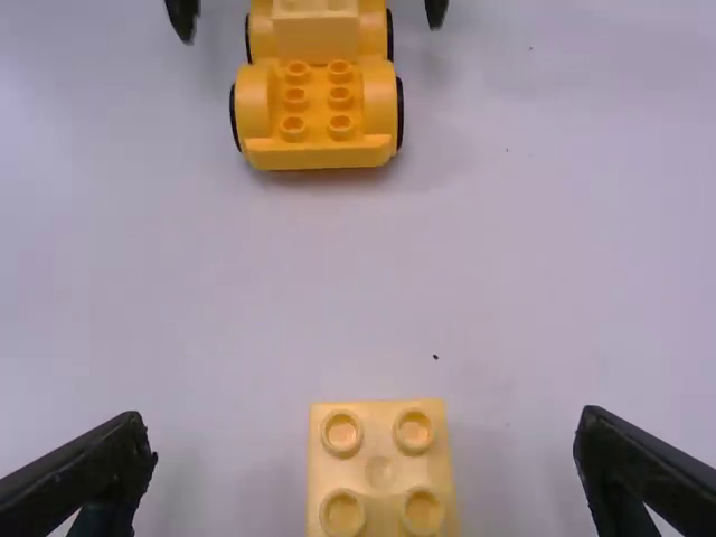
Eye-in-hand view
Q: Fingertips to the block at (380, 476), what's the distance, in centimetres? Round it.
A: 1 centimetre
